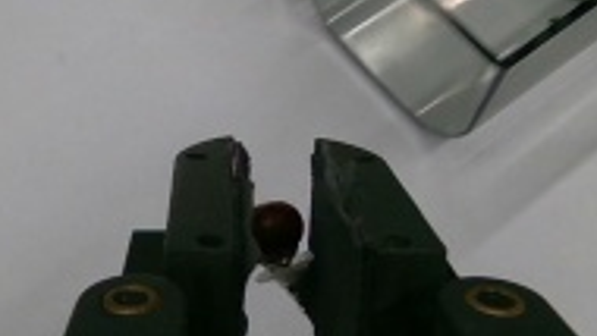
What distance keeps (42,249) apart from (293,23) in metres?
0.094

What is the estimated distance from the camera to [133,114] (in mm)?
186

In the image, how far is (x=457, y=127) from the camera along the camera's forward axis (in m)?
0.178

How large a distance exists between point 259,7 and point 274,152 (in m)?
0.047

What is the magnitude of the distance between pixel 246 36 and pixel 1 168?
7.8 cm

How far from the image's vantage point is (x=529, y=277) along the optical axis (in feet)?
0.560

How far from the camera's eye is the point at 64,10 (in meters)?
0.200

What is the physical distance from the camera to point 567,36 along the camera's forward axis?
153 millimetres

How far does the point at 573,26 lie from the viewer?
14.8 centimetres

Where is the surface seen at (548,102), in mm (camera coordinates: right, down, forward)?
(66, -17, 190)

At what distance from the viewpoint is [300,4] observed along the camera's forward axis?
20.2 centimetres

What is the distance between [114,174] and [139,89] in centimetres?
2.6

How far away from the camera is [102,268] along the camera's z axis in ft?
0.554

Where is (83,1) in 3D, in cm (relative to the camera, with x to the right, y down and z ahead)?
(-6.5, -5.0, 20.1)

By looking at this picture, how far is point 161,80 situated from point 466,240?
9.2cm

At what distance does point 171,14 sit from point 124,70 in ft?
0.075

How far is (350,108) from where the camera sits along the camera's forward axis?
0.618 feet

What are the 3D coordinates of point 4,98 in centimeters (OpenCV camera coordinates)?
(-8.4, -2.0, 18.8)
